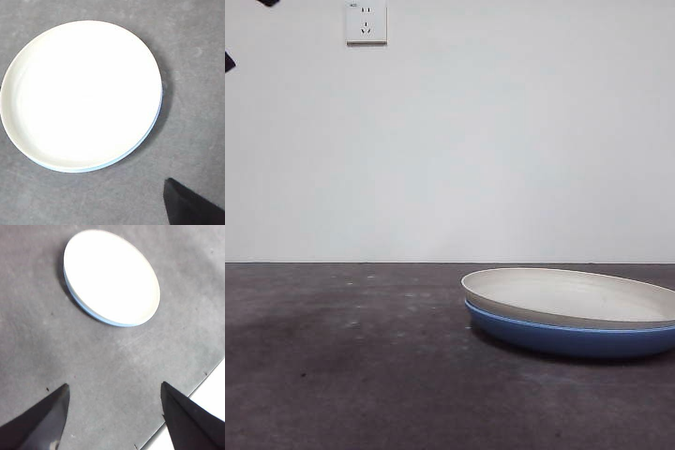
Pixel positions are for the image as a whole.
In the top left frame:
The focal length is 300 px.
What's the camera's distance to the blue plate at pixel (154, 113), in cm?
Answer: 34.8 centimeters
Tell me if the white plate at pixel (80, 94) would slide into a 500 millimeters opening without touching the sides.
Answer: yep
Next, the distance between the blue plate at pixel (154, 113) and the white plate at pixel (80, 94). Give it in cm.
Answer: 10.5 centimeters
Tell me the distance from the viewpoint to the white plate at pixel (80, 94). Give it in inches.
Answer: 15.9 inches
